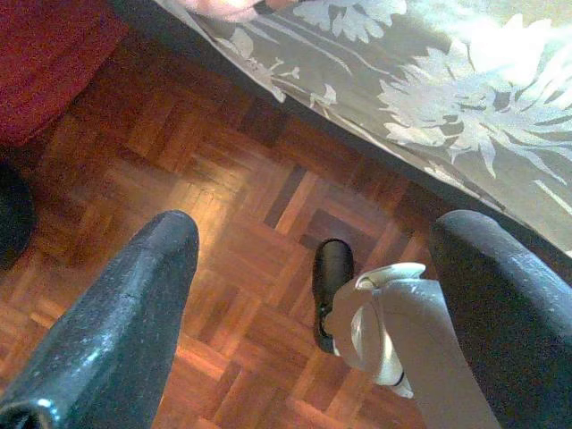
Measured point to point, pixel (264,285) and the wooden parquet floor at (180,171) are 258 mm apart.
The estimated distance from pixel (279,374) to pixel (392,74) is 546 mm.
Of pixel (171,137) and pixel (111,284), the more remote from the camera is pixel (171,137).
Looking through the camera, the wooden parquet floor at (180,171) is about 659 mm away.
